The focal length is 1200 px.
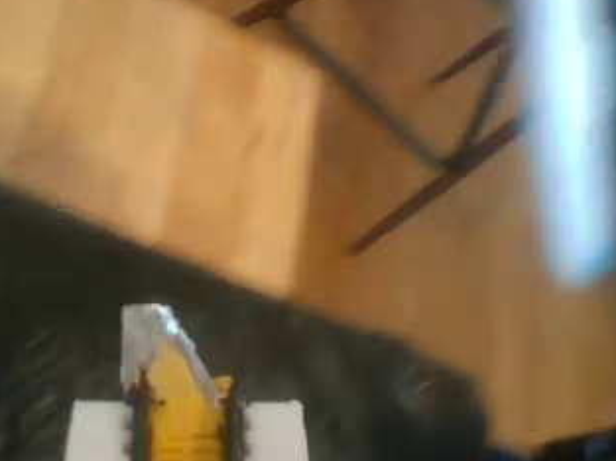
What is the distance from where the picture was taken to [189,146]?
2.324 feet

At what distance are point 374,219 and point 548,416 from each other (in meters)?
0.440

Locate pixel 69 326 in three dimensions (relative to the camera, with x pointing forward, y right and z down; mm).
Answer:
(491, -98, 40)

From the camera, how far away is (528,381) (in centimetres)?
203.1

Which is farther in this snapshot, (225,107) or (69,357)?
(225,107)

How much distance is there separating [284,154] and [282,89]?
4.8 cm

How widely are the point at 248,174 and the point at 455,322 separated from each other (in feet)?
4.208

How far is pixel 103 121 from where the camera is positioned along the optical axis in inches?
26.58

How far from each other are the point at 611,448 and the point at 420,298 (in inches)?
47.62

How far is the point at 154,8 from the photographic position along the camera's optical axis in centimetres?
72.8

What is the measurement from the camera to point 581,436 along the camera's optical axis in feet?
2.437

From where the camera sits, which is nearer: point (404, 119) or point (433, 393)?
point (433, 393)

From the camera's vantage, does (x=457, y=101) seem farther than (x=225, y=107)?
Yes

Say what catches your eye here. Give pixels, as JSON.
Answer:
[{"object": "cable", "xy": [180, 450]}]

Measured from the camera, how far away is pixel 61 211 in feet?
1.677

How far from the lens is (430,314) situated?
6.360ft

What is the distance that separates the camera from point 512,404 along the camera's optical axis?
1988mm

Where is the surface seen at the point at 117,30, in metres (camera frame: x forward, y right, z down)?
(0.703, -0.113, -0.119)
